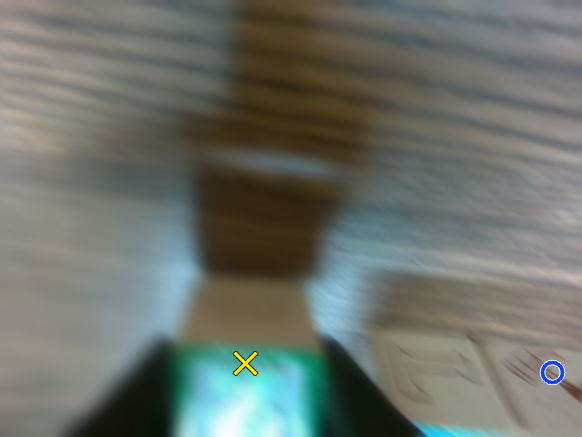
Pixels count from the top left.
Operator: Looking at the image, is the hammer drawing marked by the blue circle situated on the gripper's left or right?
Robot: right
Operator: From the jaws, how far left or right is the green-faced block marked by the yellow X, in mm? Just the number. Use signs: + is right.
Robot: +2
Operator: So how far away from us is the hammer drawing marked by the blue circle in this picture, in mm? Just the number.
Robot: 102
